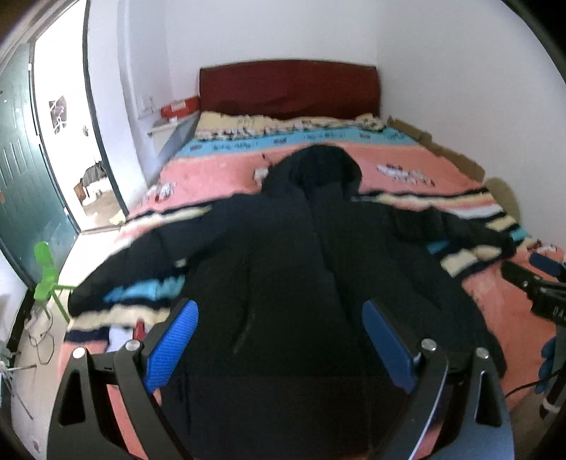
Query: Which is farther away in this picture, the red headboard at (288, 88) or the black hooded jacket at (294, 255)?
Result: The red headboard.
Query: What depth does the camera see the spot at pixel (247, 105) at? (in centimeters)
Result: 141.1 cm.
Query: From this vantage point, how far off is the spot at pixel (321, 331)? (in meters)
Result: 0.255 m.
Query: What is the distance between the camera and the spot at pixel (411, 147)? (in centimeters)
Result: 103.8 cm.
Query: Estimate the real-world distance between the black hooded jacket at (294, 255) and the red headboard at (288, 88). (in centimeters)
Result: 150.6 cm.
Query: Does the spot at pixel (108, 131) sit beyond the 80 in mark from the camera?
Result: No.
